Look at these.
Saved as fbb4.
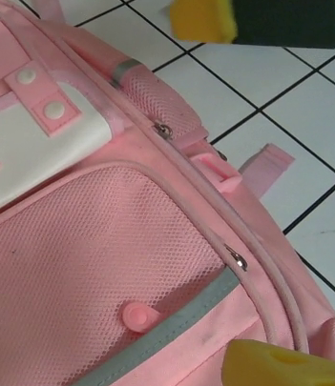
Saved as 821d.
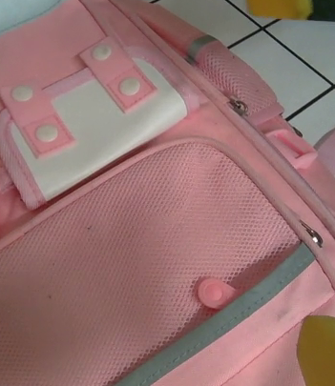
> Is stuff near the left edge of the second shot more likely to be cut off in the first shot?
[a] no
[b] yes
b
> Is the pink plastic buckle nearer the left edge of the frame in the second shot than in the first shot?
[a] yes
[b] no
b
